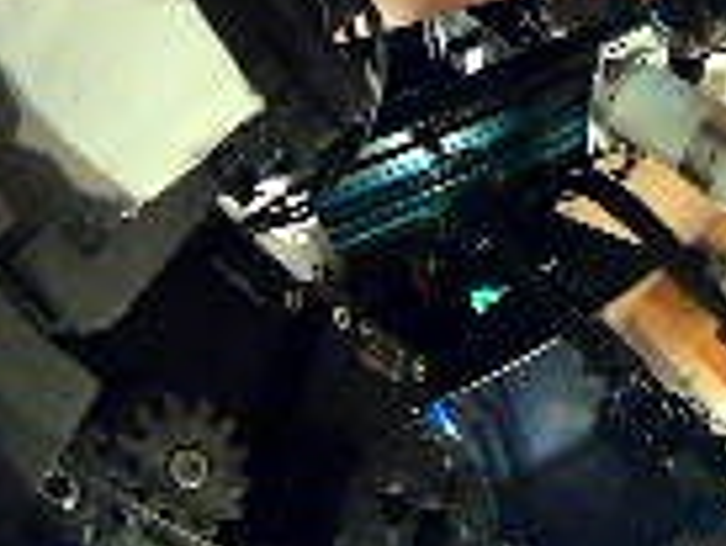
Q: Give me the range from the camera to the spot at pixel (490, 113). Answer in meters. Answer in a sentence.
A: The spot at pixel (490, 113) has a depth from the camera of 0.364 meters.
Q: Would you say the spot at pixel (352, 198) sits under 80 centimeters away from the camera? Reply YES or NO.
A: YES.
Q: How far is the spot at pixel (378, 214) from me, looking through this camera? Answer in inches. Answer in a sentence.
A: From the viewpoint of this photo, the spot at pixel (378, 214) is 16.8 inches away.
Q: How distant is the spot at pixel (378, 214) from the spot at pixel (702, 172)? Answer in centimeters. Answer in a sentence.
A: The straight-line distance between the spot at pixel (702, 172) and the spot at pixel (378, 214) is 32.9 centimeters.
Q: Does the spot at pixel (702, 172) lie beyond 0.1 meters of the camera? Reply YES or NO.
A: YES.
